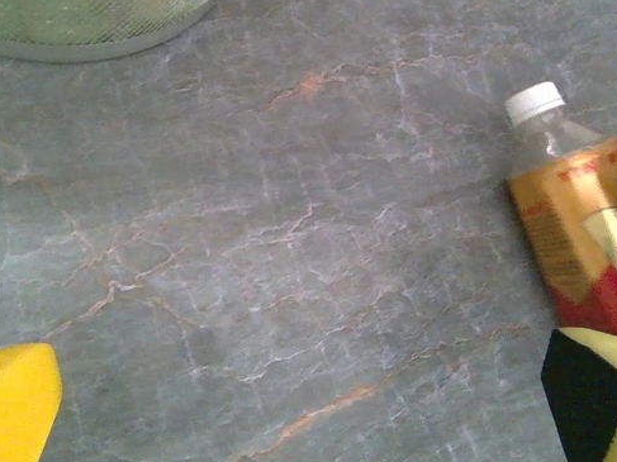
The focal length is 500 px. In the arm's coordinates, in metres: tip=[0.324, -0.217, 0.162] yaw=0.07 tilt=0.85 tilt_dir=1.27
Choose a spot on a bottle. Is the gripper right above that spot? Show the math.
Bottle: at (584, 234)
Where the gripper would land: (177, 348)
Offset right in the picture ≈ 0.204 m
Offset up in the picture ≈ 0.057 m
Picture right, in the arm's axes = (cos(yaw), sin(yaw)) = (cos(0.07), sin(0.07)) = (0.998, 0.070)
Picture up, in the arm's axes = (-sin(yaw), cos(yaw)) = (-0.070, 0.998)
Move = offset right × picture right + offset up × picture up = 0.204 × (0.998, 0.070) + 0.057 × (-0.070, 0.998) = (0.200, 0.071) m
Goal = tip + move = (0.324, -0.217) + (0.200, 0.071) = (0.524, -0.146) m
Length of the move = √(0.200² + 0.071²) = 0.212 m
Lined up (within 0.02 m)? 0.212 ≥ 0.02, so no
